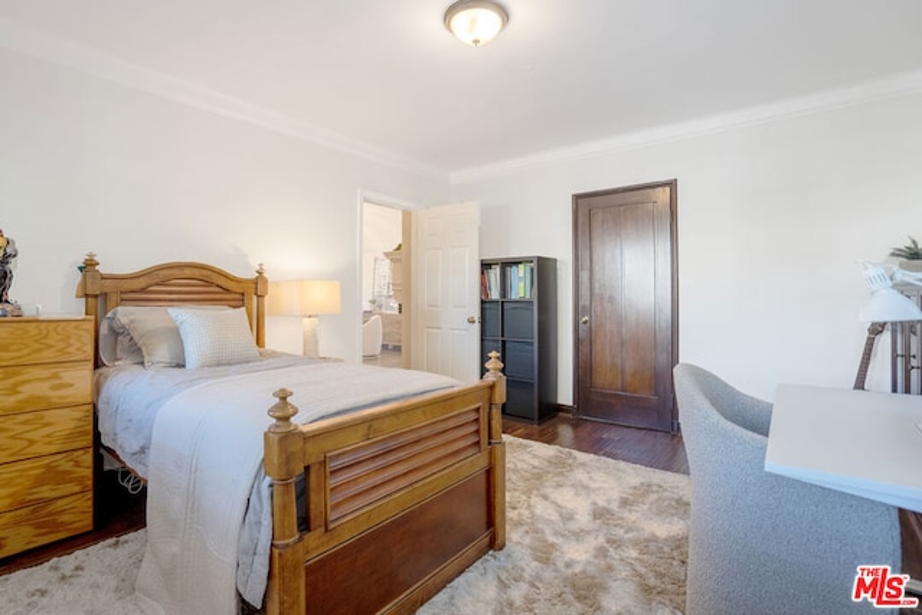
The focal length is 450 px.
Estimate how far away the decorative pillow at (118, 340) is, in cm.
260.0
